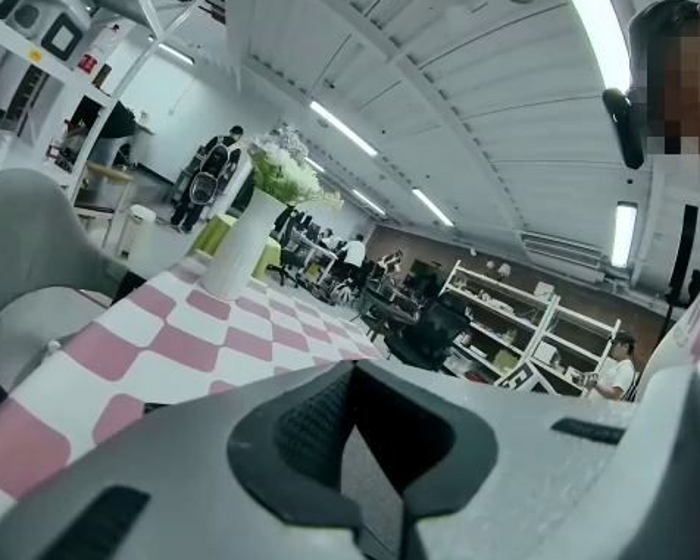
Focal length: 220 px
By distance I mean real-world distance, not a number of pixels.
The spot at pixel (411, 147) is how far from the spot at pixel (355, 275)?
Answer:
2.57 m
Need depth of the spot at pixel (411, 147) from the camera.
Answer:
3.15 m
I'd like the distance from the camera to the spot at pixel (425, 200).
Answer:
3.91 m
